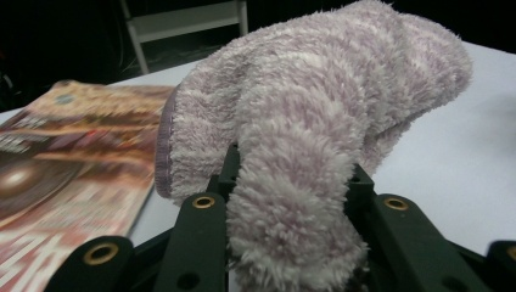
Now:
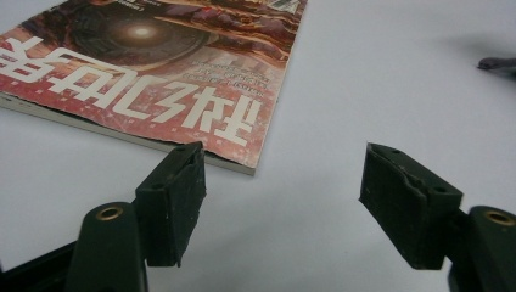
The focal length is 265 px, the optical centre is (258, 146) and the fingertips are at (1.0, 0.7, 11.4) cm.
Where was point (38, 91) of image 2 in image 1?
out of view
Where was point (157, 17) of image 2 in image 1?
[37, 156]
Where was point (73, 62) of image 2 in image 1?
out of view
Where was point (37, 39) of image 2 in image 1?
out of view
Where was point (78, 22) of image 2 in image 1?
out of view
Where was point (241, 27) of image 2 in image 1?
[119, 147]
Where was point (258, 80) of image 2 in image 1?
[112, 213]
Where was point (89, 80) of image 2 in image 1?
out of view
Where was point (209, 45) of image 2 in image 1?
[79, 178]
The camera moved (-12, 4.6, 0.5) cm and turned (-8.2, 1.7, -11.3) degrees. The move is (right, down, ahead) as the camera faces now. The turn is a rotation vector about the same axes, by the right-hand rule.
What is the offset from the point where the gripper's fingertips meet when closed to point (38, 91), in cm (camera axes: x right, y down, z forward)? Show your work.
In image 1: out of view, so can't triangulate
Depth by eye ≈ 15.4 cm
Right of the camera = (x - centre x) * depth / focal length = (38 - 258) * 15.4 / 265 = -12.8 cm
Down from the camera = (y - centre y) * depth / focal length = (91 - 146) * 15.4 / 265 = -3.2 cm
Offset = (right, down, depth) - fingertips = (-12.8, -3.2, 15.4) - (1.0, 0.7, 11.4) = (-13.8, -3.9, 4.0) cm
Would closing now pinch that exact spot? no
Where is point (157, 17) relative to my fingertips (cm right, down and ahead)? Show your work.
In image 1: (37, 156)
Lens distortion: small
Corrected for the turn = (37, 156) rotated by (8.2, -1.7, 11.3) degrees = (26, 72)
Shift in x = 26 - 157 = -131 px
Pixels from centre = 26 - 258 = -232 px
Depth = (focal length * move right - pixels from centre * move ahead) / shift = (265 * (-12) - (-232) * 0.5) / (-131) = (-3180 - (-116)) / (-131) = -3064 / (-131) = 23.4 cm
Right of the camera = (x - centre x) * depth / focal length = (157 - 258) * 23.4 / 265 = -8.9 cm
Down from the camera = (y - centre y) * depth / focal length = (17 - 146) * 23.4 / 265 = -11.4 cm
Offset = (right, down, depth) - fingertips = (-8.9, -11.4, 23.4) - (1.0, 0.7, 11.4) = (-9.9, -12.1, 12.0) cm
Would closing now pinch that exact spot? no
